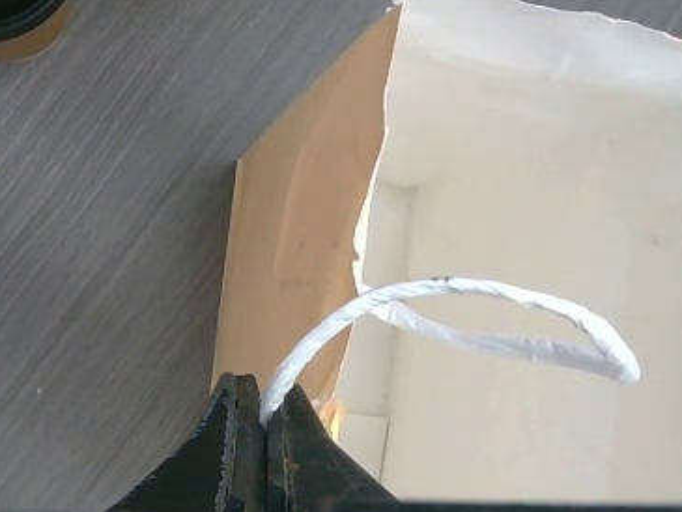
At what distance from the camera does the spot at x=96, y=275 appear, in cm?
40.4

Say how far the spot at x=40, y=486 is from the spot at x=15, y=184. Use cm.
17.0

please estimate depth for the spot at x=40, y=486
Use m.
0.394

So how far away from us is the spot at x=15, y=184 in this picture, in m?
0.393

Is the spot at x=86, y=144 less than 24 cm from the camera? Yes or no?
No.

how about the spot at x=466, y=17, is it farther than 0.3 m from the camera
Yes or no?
No.

